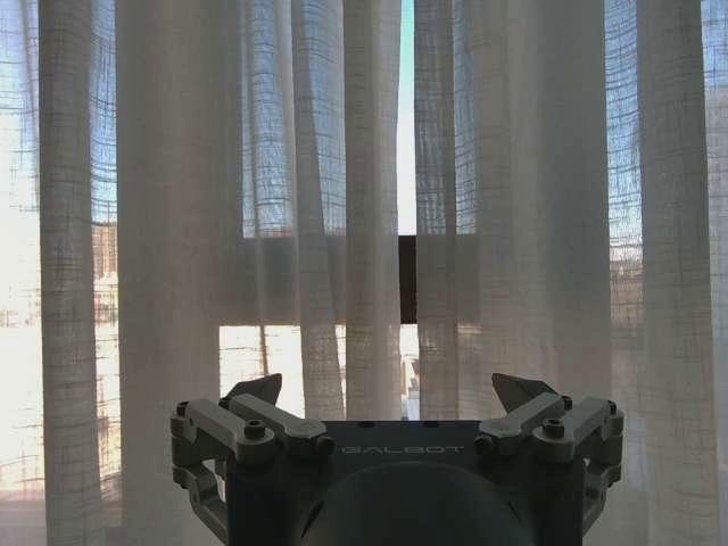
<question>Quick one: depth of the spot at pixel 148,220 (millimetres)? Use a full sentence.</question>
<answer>In camera coordinates, the spot at pixel 148,220 has a depth of 741 mm.</answer>
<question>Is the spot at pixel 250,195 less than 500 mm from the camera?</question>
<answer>no</answer>
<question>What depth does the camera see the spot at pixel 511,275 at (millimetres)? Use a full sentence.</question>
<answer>From the lens, the spot at pixel 511,275 is about 754 mm away.</answer>
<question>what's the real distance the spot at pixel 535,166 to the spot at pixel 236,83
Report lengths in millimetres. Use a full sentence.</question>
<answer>The direct distance between the spot at pixel 535,166 and the spot at pixel 236,83 works out to 529 mm.</answer>
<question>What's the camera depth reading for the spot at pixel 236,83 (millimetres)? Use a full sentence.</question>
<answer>The distance between the camera and the spot at pixel 236,83 comes out to 759 mm.</answer>
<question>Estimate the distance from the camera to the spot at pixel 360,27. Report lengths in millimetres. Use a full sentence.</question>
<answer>The camera sees the spot at pixel 360,27 at a depth of 778 mm.</answer>
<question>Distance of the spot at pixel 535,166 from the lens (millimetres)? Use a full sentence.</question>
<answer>The spot at pixel 535,166 sits 766 mm from the camera.</answer>
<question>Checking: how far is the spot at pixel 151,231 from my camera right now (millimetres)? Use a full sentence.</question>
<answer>Seen from the camera, the spot at pixel 151,231 lies at a depth of 741 mm.</answer>
